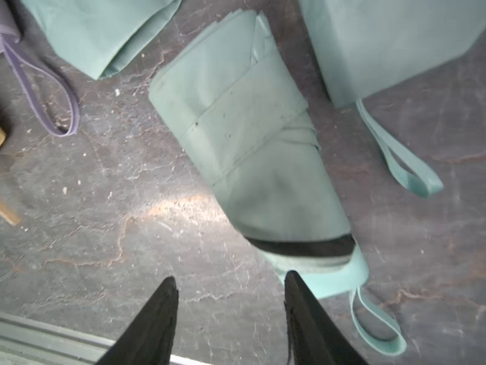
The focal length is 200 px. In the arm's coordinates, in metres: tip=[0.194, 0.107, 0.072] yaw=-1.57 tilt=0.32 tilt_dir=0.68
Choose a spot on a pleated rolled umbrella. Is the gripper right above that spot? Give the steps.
Pleated rolled umbrella: pixel (256, 142)
Spot straight below the gripper: (246, 228)
Offset right in the image ~ 0.009 m
Offset up in the image ~ 0.064 m
Image right, in the arm's axes = (cos(yaw), sin(yaw)) = (cos(-1.57), sin(-1.57)) = (0.001, -1.000)
Image up, in the arm's axes = (-sin(yaw), cos(yaw)) = (1.000, 0.001)
Move = offset right * image right + offset up * image up = 0.009 * (0.001, -1.000) + 0.064 * (1.000, 0.001) = (0.064, -0.009) m
Target = tip + move = (0.194, 0.107) + (0.064, -0.009) = (0.258, 0.098) m
Length of the move = sqrt(0.064**2 + (-0.009)**2) = 0.065 m
Lined up (within 0.02 m)? 0.065 >= 0.02, so no
